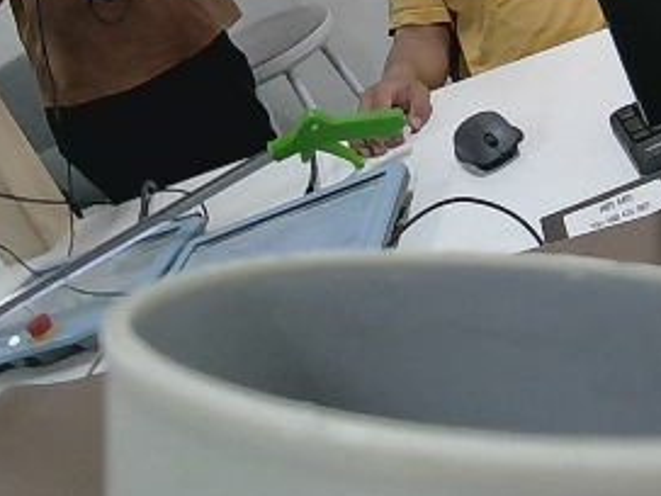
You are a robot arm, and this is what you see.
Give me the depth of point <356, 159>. 53.8 inches
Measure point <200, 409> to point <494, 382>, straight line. 2.9 inches
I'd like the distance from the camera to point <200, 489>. 4.1 inches
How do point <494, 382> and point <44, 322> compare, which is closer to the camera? point <494, 382>
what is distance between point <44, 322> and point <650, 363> 47.9 inches
